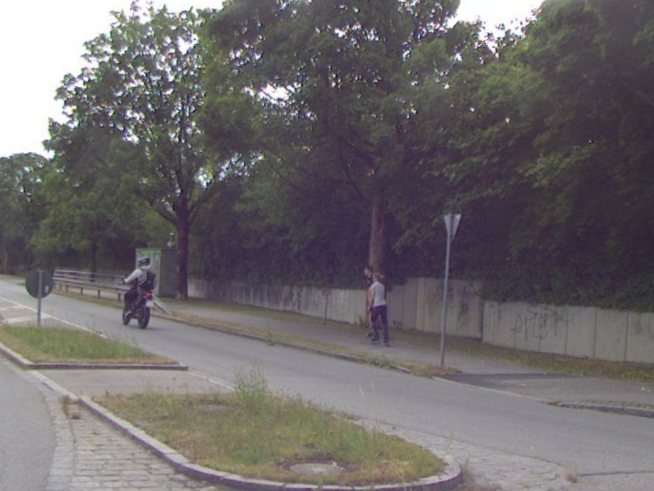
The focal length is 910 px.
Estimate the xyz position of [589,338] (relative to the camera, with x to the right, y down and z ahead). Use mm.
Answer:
(6124, 2099, 21349)

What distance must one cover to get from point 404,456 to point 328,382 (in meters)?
5.82

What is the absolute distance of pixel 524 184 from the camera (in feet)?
68.6

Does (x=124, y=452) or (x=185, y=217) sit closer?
(x=124, y=452)

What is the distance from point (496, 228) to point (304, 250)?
13.7 m

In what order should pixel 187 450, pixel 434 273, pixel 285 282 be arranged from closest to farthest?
pixel 187 450
pixel 434 273
pixel 285 282

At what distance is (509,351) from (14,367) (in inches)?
473

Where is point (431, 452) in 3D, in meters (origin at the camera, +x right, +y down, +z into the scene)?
(0.89, 1.70, 7.68)

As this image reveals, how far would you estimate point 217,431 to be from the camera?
773 cm

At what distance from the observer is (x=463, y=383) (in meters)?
14.4

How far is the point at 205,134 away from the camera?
26.6 meters

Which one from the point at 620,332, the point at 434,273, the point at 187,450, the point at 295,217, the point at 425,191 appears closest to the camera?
the point at 187,450

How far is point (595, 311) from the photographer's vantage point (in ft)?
69.4

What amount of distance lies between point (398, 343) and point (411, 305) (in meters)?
8.90

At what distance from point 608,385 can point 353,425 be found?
24.2ft

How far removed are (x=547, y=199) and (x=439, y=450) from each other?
1284 centimetres

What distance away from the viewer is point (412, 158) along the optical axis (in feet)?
83.6

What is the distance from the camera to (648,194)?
18551 mm

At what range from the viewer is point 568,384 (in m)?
14.8

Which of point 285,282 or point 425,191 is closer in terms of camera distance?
point 425,191

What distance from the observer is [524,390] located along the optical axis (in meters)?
14.1

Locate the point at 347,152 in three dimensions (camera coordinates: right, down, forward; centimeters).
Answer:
(56, -253, 2627)

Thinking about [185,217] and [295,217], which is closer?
[295,217]
